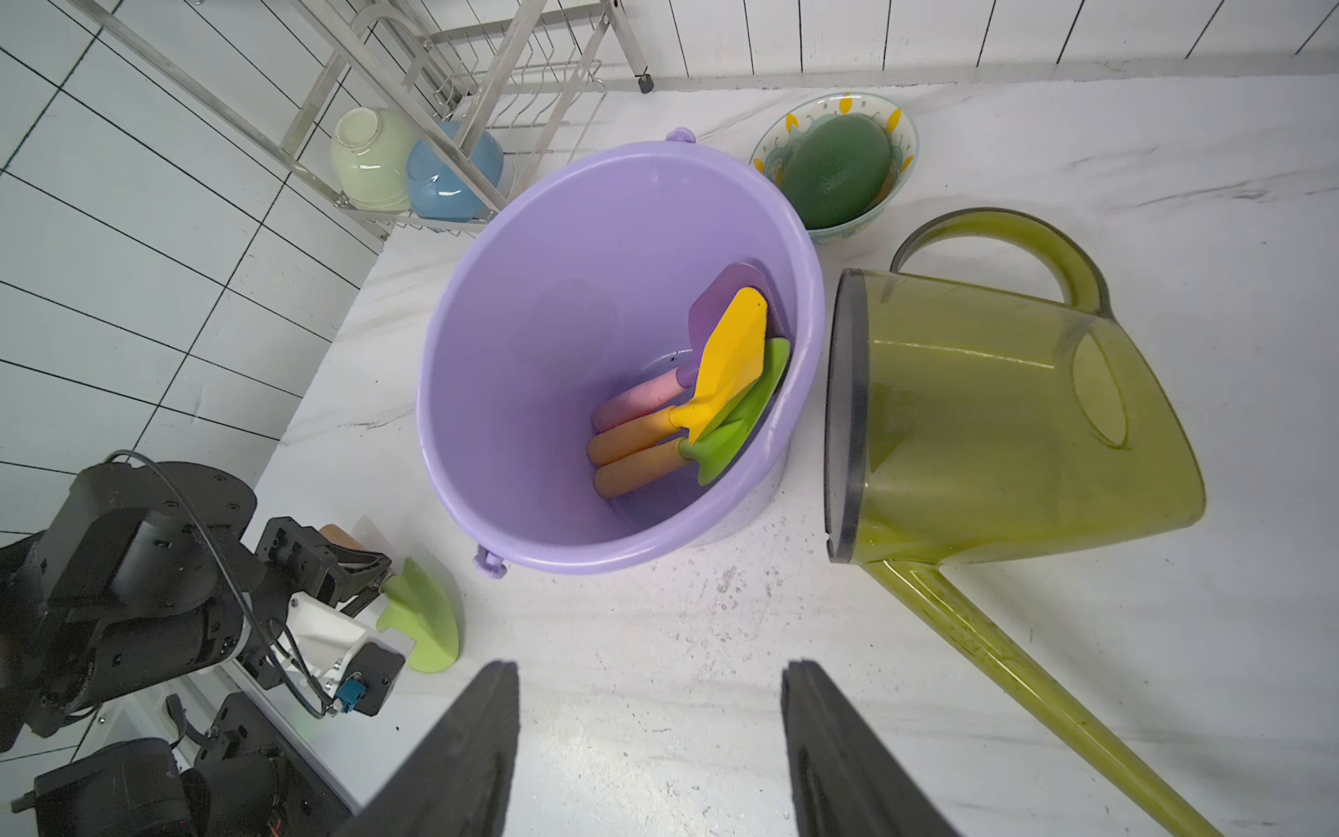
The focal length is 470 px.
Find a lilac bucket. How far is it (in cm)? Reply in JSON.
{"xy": [560, 321], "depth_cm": 32.9}
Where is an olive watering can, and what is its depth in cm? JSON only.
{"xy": [1006, 437], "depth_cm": 23.4}
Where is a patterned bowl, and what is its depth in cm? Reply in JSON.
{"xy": [783, 137], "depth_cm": 37.8}
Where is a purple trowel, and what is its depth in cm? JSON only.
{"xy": [653, 393], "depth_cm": 34.2}
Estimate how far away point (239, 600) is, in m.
0.283
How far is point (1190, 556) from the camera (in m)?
0.258
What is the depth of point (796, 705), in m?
0.089
